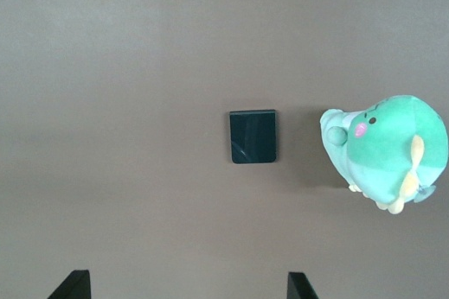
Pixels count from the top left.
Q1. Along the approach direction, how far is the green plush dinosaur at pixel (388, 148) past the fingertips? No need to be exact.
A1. The gripper's remaining advance to be level with the green plush dinosaur at pixel (388, 148) is 7 in.

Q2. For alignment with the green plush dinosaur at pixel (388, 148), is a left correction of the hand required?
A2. Nope.

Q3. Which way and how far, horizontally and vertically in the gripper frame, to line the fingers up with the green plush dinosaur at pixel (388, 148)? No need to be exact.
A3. To center the green plush dinosaur at pixel (388, 148) on the tool axis, the gripper moves 8 in right and 2 in up.

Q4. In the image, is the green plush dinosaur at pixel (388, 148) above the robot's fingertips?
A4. Yep.

